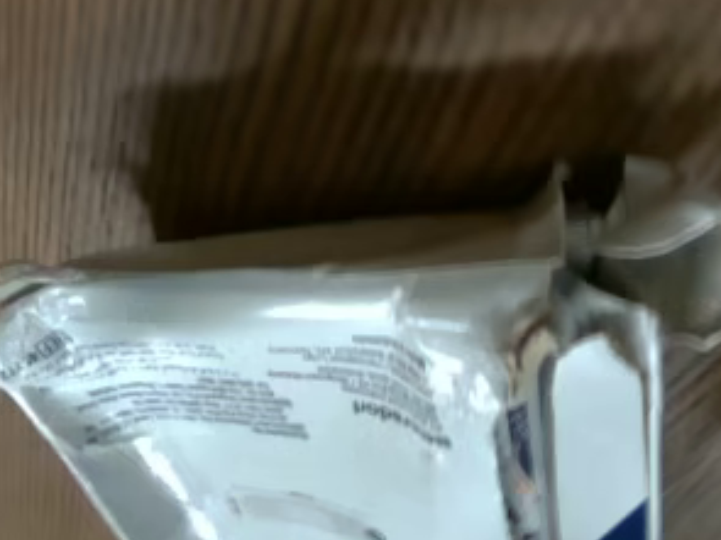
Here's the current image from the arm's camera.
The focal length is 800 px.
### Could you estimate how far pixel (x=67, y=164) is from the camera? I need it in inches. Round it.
About 5 inches.

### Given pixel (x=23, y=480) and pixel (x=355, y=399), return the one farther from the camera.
Pixel (x=23, y=480).

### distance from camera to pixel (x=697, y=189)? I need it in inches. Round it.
About 3 inches.

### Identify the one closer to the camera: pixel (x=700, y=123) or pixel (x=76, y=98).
Pixel (x=700, y=123).

